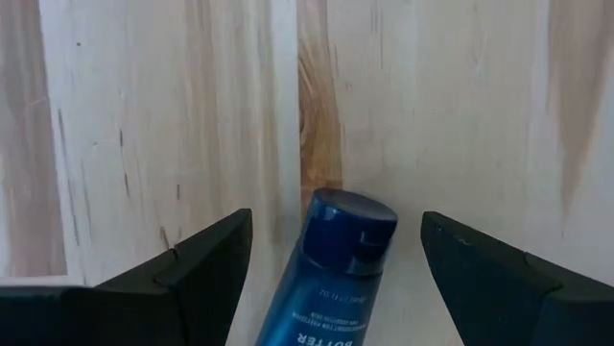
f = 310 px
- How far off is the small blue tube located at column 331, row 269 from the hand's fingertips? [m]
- 0.015 m.
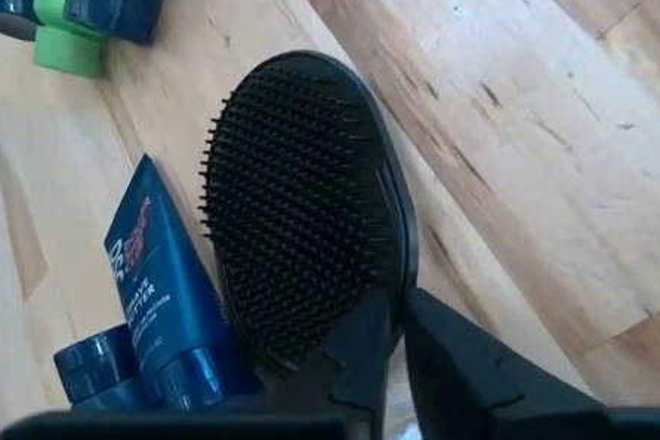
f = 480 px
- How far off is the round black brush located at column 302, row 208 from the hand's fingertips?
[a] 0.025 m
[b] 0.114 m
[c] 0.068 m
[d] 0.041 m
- d
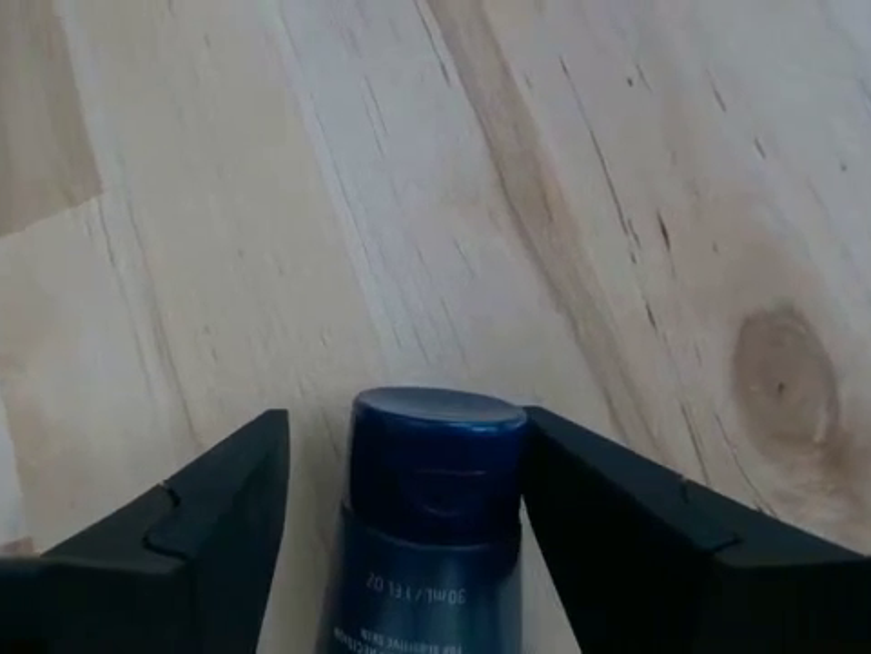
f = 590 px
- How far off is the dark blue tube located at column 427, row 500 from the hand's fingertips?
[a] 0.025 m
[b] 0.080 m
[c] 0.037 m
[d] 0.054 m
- a
